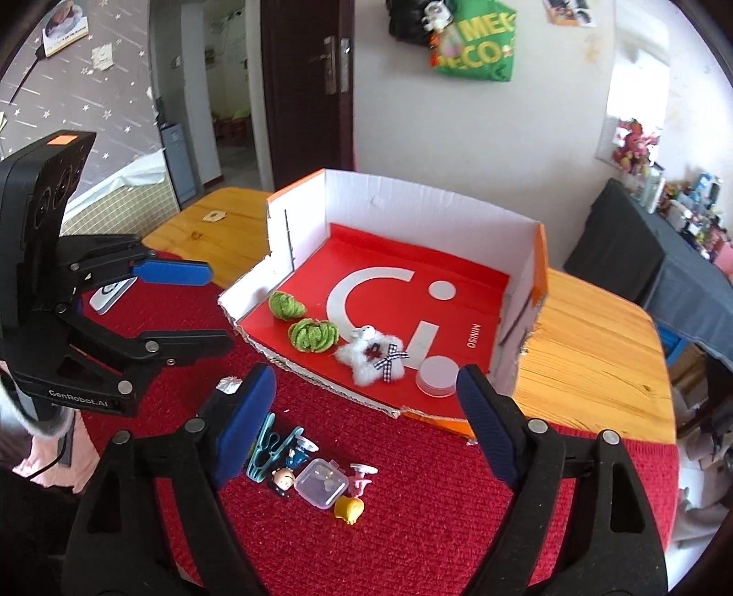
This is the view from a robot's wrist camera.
How much farther from the camera is the spot at (460,94) than the red mat at (412,482) in cm?
Answer:
73.1 cm.
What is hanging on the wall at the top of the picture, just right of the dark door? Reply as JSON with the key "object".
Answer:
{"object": "a green bag with yellow lettering, next to a black bag"}
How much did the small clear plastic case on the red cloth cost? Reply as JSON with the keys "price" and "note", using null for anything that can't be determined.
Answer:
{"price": null, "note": "The photo doesn't show what the case cost, so I can't tell."}
Where along the depth axis is the white plush sheep at (374,360), counting from the camera in cm?
Answer:
23.4 cm.
Depth reading at the white round lid at (438,376) in cm?
Answer:
22.1 cm.
What's the distance between the white plush sheep at (374,360) and the cardboard box at (412,202) in cm?
Answer:
17.8 cm.
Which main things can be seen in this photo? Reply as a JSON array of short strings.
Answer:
["wooden table", "red textured cloth", "open cardboard box", "green yarn-like items", "fluffy white item with a checked bow", "round pale lid", "teal clip", "small clear plastic case", "small figurines", "black gripper with blue pads", "dark door", "green bag"]
